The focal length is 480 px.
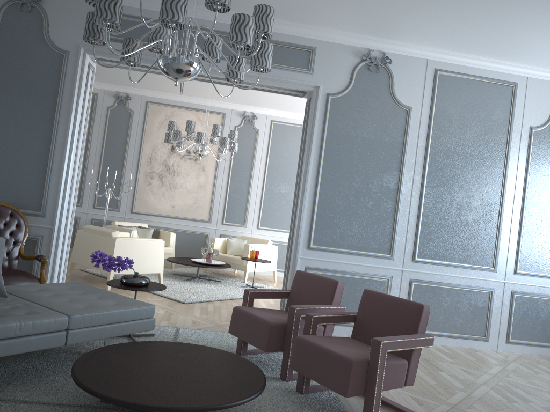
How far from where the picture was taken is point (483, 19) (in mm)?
3730

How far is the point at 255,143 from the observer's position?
26.0ft

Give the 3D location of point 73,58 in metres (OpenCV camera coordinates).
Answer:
(-1.74, -1.20, 4.10)

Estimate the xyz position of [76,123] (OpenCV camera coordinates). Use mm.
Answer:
(-1716, -644, 4106)

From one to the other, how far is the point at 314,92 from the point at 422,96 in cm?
104

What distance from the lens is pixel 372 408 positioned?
233 centimetres

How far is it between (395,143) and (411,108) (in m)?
0.37

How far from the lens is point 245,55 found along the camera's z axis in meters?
2.82

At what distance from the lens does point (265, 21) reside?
2.40m

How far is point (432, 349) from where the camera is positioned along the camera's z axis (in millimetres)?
4253

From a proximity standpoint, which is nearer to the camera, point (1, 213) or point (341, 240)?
point (1, 213)

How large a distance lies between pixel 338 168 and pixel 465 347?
2087 mm

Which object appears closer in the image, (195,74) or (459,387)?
(195,74)

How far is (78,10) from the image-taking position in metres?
4.12

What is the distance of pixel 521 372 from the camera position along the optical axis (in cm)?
386

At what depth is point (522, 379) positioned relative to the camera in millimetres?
3663

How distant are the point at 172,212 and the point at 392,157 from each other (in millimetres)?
4357

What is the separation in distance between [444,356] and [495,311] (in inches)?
33.6

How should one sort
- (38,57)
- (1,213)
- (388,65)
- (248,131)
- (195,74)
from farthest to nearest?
(248,131)
(388,65)
(38,57)
(1,213)
(195,74)

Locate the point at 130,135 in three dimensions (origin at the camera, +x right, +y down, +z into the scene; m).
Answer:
(-2.34, -1.01, 7.69)

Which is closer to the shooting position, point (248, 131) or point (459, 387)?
point (459, 387)

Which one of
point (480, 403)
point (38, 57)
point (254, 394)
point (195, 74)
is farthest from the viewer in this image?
point (38, 57)

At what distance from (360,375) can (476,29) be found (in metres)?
3.04
